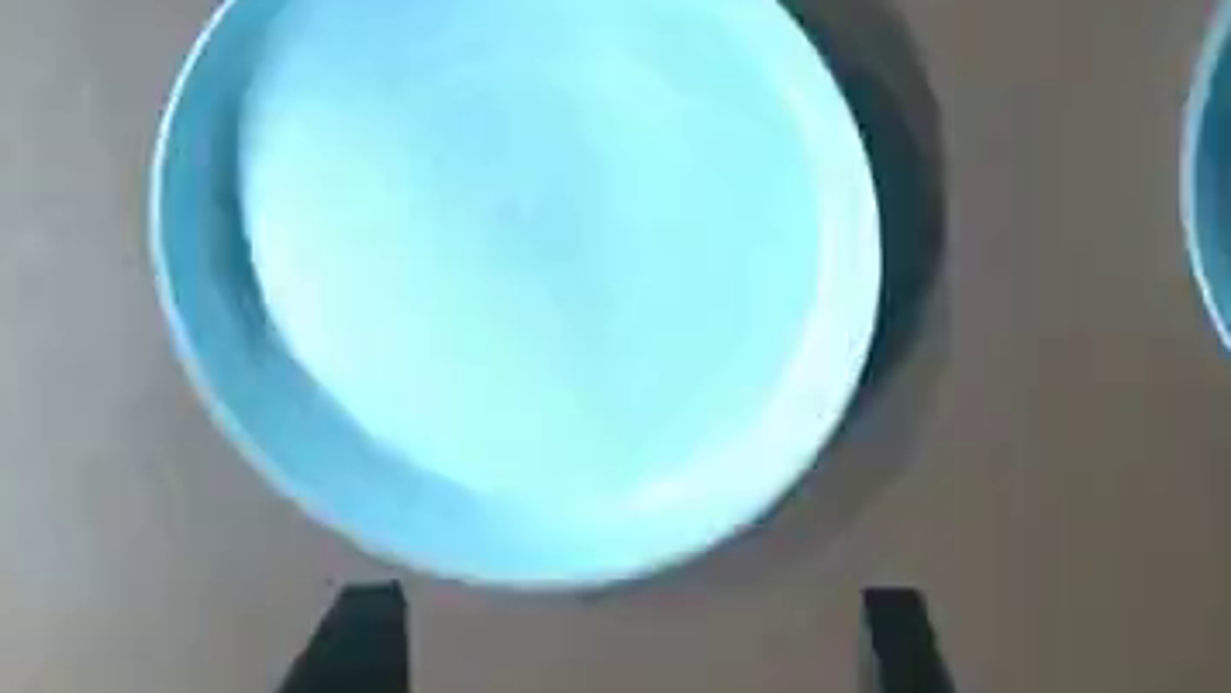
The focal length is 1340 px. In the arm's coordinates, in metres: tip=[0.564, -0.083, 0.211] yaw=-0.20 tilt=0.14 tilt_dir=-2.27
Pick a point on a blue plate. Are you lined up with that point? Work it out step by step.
Blue plate: at (518, 243)
Going straight down, the gripper lands at: (732, 195)
Gap right in the image ≈ -0.057 m
Gap up in the image ≈ -0.014 m
Image right, in the arm's axes = (cos(yaw), sin(yaw)) = (cos(-0.20), sin(-0.20)) = (0.980, -0.199)
Image up, in the arm's axes = (-sin(yaw), cos(yaw)) = (0.199, 0.980)
Move = gap right × image right + gap up × image up = -0.057 × (0.980, -0.199) + (-0.014) × (0.199, 0.980) = (-0.059, -0.002) m
Target = tip + move = (0.564, -0.083) + (-0.059, -0.002) = (0.505, -0.085) m
Distance to move = √((-0.059)² + (-0.002)²) = 0.059 m
Lined up (within 0.02 m)? 0.059 ≥ 0.02, so no
